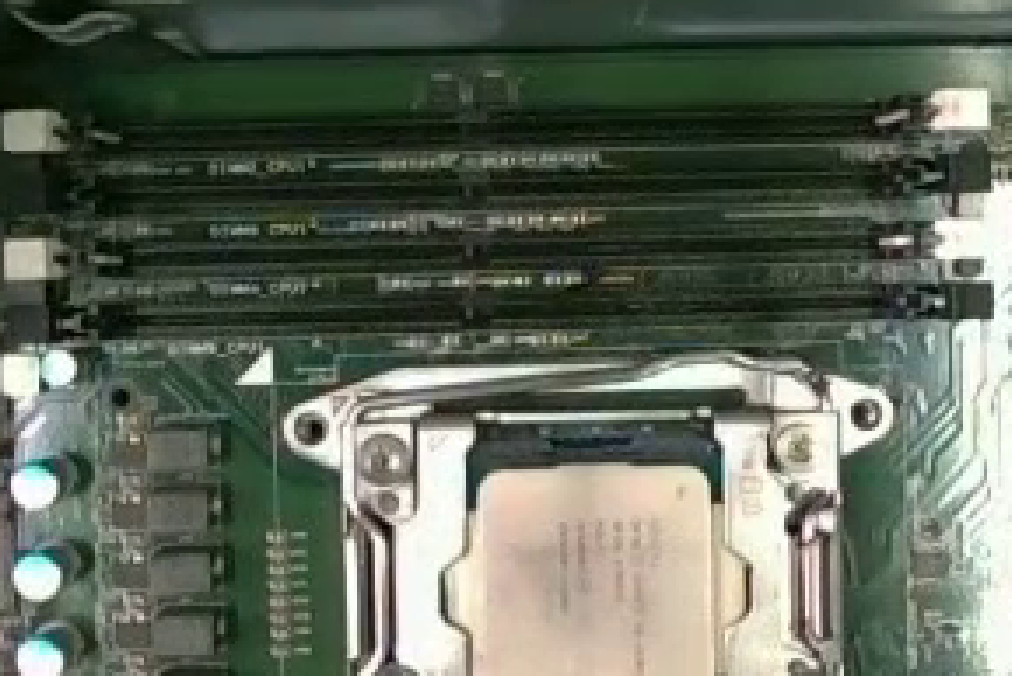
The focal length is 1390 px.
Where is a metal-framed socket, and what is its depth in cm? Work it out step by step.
Position in the image: (372, 656)
Edge pixels: (348, 589), (841, 579)
Apparent size = √((841 − 348)² + (589 − 579)²) = 493 px
True size ≈ 8.3 cm
Depth = focal length × true size ÷ apparent size = 1390 × 8.3 ÷ 493 = 23.4 cm
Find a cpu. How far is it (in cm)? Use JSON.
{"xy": [600, 579], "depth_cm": 23.0}
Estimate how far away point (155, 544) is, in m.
0.233
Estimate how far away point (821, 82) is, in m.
0.236
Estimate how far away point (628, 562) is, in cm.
23.0
